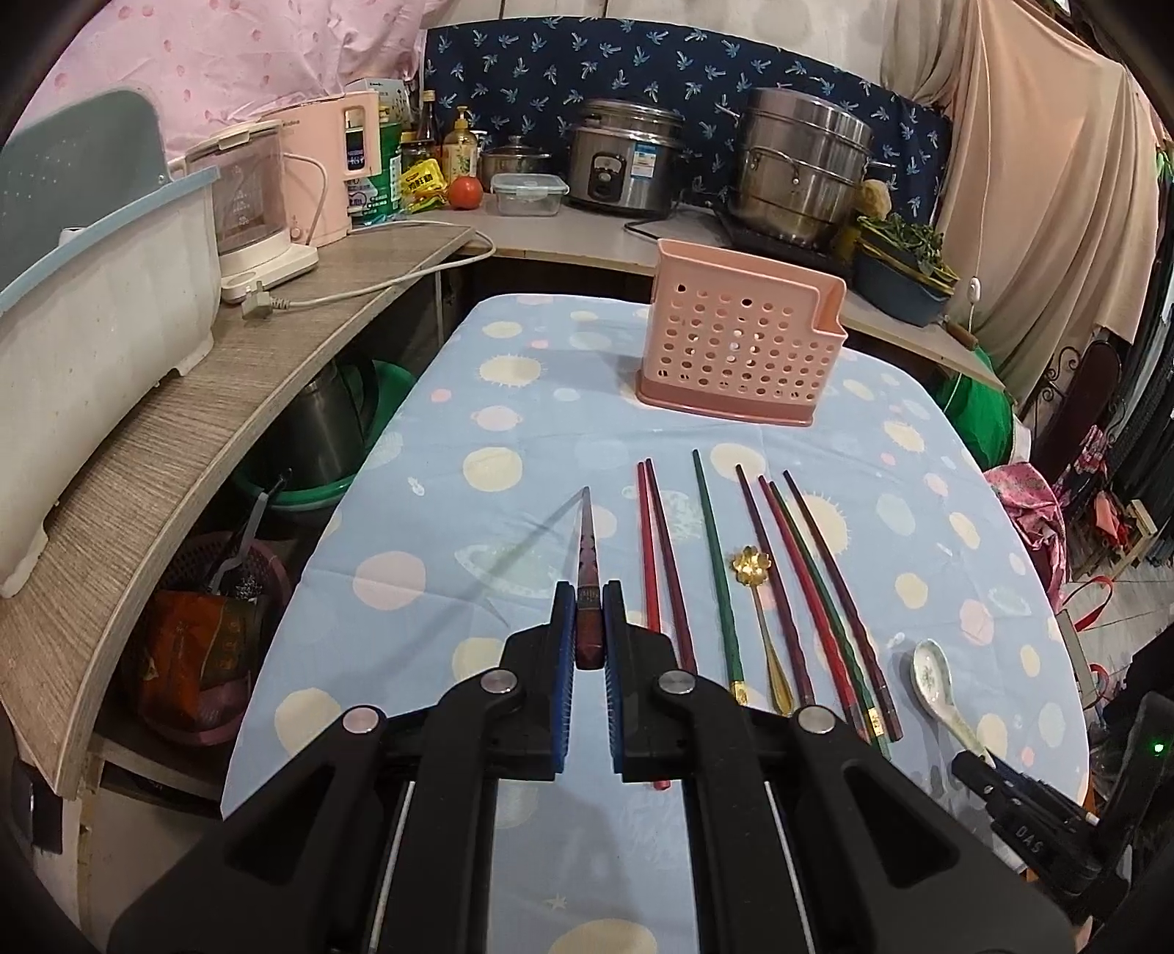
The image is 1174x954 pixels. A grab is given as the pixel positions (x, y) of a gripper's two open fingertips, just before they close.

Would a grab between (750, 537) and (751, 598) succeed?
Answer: Yes

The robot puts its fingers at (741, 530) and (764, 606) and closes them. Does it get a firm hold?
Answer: Yes

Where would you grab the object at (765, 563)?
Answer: [[739, 592], [759, 542]]

